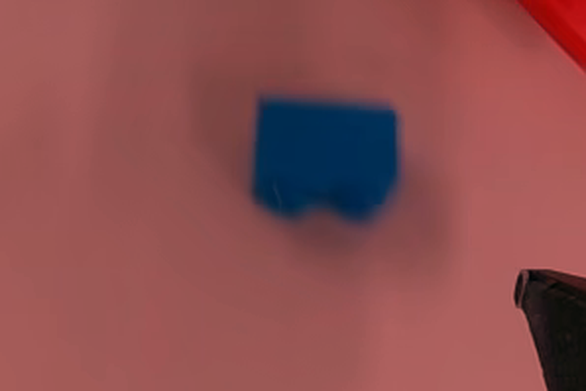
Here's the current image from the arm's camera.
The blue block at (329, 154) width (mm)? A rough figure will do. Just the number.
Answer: 31
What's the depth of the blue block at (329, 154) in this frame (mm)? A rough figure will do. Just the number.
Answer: 167
